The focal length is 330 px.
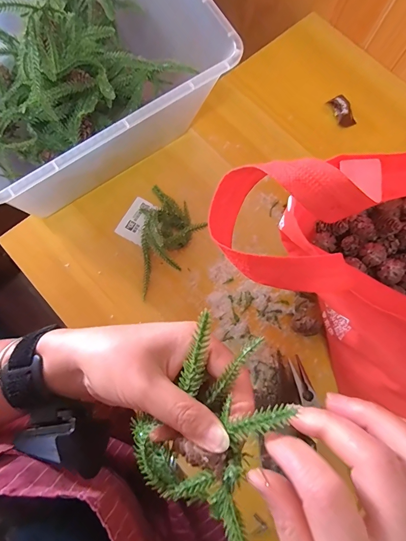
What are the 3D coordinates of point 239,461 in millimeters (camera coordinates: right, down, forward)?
(18, 99, 169)

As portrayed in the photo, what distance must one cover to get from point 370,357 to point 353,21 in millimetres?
514

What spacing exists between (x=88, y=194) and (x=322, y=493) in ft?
1.320

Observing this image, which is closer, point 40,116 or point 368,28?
point 40,116

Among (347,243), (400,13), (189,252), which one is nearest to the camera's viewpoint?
(347,243)

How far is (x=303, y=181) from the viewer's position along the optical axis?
0.171 metres

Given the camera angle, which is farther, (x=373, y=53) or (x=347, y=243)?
(x=373, y=53)

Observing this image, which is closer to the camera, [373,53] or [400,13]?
[400,13]

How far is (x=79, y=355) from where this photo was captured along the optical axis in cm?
19.8

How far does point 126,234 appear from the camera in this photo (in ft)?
1.366

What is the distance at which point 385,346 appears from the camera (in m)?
0.304

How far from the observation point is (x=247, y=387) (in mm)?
190

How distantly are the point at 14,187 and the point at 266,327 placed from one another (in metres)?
0.302

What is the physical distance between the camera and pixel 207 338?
18.6 centimetres

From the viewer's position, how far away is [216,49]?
351mm

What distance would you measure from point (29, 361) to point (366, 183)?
253 millimetres

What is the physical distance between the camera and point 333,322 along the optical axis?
35.0 centimetres

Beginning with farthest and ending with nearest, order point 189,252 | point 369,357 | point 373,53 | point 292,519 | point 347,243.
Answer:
point 373,53 > point 189,252 > point 347,243 > point 369,357 > point 292,519

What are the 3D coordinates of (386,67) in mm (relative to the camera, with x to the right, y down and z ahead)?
(276, -308, 541)

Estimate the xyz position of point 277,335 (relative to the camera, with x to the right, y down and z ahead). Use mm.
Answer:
(88, 79, 397)

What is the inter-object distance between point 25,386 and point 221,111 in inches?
17.39

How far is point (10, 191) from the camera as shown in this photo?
26.9 centimetres

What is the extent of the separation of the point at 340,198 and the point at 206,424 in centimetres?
13.4
